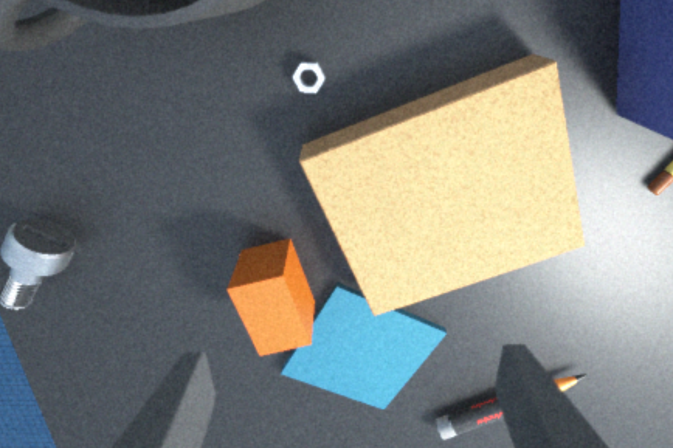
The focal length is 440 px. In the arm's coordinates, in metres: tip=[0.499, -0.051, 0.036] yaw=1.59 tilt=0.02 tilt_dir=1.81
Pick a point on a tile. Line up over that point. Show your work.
Tile: pixel (362, 349)
Going straight down, the gripper lands at: (346, 158)
Error right in the picture ≈ 0.007 m
Error up in the picture ≈ -0.141 m
Picture right, in the arm's axes = (cos(yaw), sin(yaw)) = (cos(1.59), sin(1.59)) = (-0.019, 1.000)
Picture up, in the arm's axes = (-sin(yaw), cos(yaw)) = (-1.000, -0.019)
Move = error right × picture right + error up × picture up = 0.007 × (-0.019, 1.000) + (-0.141) × (-1.000, -0.019) = (0.141, 0.010) m
Target = tip + move = (0.499, -0.051) + (0.141, 0.010) = (0.640, -0.041) m
Length of the move = √(0.141² + 0.010²) = 0.141 m
Already lined up (within 0.02 m)? 0.141 ≥ 0.02, so no
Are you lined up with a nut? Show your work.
Nut: pixel (304, 86)
Going straight down, the gripper lands at: (346, 158)
Error right in the picture ≈ -0.018 m
Error up in the picture ≈ 0.029 m
Picture right, in the arm's axes = (cos(yaw), sin(yaw)) = (cos(1.59), sin(1.59)) = (-0.019, 1.000)
Picture up, in the arm's axes = (-sin(yaw), cos(yaw)) = (-1.000, -0.019)
Move = error right × picture right + error up × picture up = -0.018 × (-0.019, 1.000) + 0.029 × (-1.000, -0.019) = (-0.029, -0.019) m
Target = tip + move = (0.499, -0.051) + (-0.029, -0.019) = (0.470, -0.070) m
Length of the move = √((-0.029)² + (-0.019)²) = 0.035 m
Lined up (within 0.02 m)? 0.035 ≥ 0.02, so no
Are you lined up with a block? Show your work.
Block: pixel (273, 296)
Going straight down, the gripper lands at: (346, 158)
Error right in the picture ≈ -0.039 m
Error up in the picture ≈ -0.070 m
Picture right, in the arm's axes = (cos(yaw), sin(yaw)) = (cos(1.59), sin(1.59)) = (-0.019, 1.000)
Picture up, in the arm's axes = (-sin(yaw), cos(yaw)) = (-1.000, -0.019)
Move = error right × picture right + error up × picture up = -0.039 × (-0.019, 1.000) + (-0.070) × (-1.000, -0.019) = (0.071, -0.038) m
Target = tip + move = (0.499, -0.051) + (0.071, -0.038) = (0.570, -0.089) m
Length of the move = √(0.071² + (-0.038)²) = 0.081 m
Lined up (within 0.02 m)? 0.081 ≥ 0.02, so no
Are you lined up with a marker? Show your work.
Marker: pixel (483, 413)
Going straight down, the gripper lands at: (346, 158)
Error right in the picture ≈ 0.094 m
Error up in the picture ≈ -0.202 m
Picture right, in the arm's axes = (cos(yaw), sin(yaw)) = (cos(1.59), sin(1.59)) = (-0.019, 1.000)
Picture up, in the arm's axes = (-sin(yaw), cos(yaw)) = (-1.000, -0.019)
Move = error right × picture right + error up × picture up = 0.094 × (-0.019, 1.000) + (-0.202) × (-1.000, -0.019) = (0.200, 0.098) m
Target = tip + move = (0.499, -0.051) + (0.200, 0.098) = (0.699, 0.047) m
Length of the move = √(0.200² + 0.098²) = 0.223 m
Lined up (within 0.02 m)? 0.223 ≥ 0.02, so no
